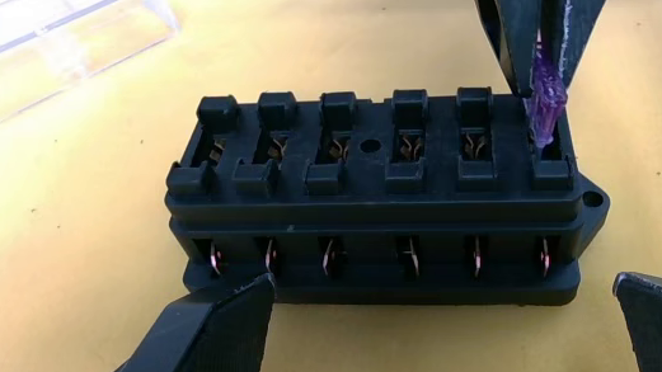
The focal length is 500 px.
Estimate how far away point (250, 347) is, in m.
0.088
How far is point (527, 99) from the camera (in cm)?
10.3
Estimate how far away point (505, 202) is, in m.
0.102
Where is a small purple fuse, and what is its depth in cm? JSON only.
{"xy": [547, 102], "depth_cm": 9.6}
